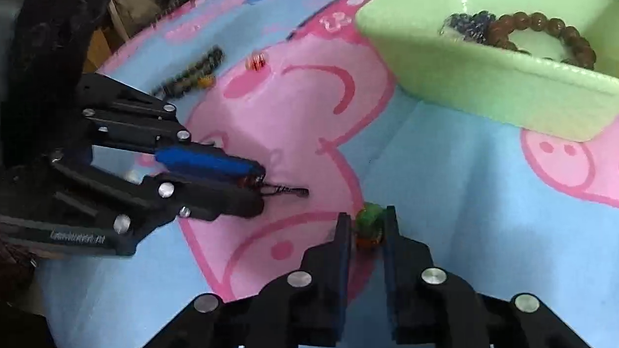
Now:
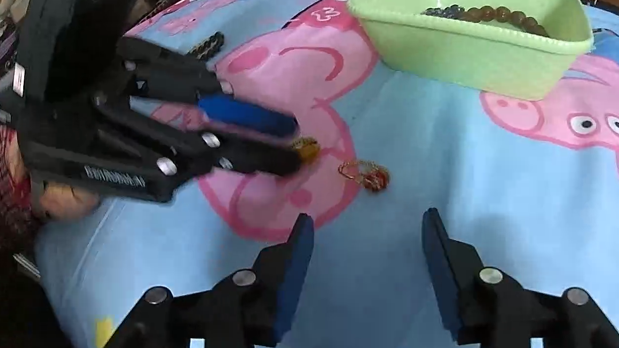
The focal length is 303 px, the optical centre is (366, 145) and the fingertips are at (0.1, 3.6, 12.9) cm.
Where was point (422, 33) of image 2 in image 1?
[447, 58]
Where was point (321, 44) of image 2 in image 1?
[329, 62]
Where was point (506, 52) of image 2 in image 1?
[554, 89]
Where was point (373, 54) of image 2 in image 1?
[389, 78]
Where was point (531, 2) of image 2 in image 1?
[570, 8]
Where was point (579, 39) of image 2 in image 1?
out of view
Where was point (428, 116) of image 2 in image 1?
[457, 167]
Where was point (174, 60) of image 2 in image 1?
[135, 102]
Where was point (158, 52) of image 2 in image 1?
[119, 93]
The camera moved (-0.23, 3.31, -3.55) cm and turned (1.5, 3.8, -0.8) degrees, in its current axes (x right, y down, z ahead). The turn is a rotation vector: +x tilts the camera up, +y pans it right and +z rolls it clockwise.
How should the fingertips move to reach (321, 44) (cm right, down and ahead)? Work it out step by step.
Match in image 1: (329, 62)
Lens distortion: too large to triangulate
Depth by eye ≈ 26.9 cm
Right of the camera ≈ -4.2 cm
Down from the camera ≈ -9.4 cm
From the fingertips = (right, down, depth) − fingertips = (-4.2, -9.4, 26.9) − (0.1, 3.6, 12.9) = (-4.3, -13.0, 14.0) cm
Is that point where the fingertips would close? no
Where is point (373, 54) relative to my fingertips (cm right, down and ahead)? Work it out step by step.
Match in image 1: (389, 78)
Lens distortion: small
With the camera's turn undone = (389, 78) rotated by (-1.5, -3.8, 0.8) degrees = (370, 87)
Disparity in y = 87 − 54 = 33 px
Pixels from centre = 87 − 145 = -58 px
Depth = (focal length × move down − pixels from centre × move ahead) ÷ disparity = (303 × 3.31 − (-58) × (-3.55)) ÷ 33 = (1002.93 − 205.9) ÷ 33 = 797.03 ÷ 33 = 24.2 cm
Right of the camera ≈ 0.5 cm
Down from the camera ≈ -7.5 cm
From the fingertips = (right, down, depth) − fingertips = (0.5, -7.5, 24.2) − (0.1, 3.6, 12.9) = (0.4, -11.1, 11.3) cm
Is that point where the fingertips would close? no
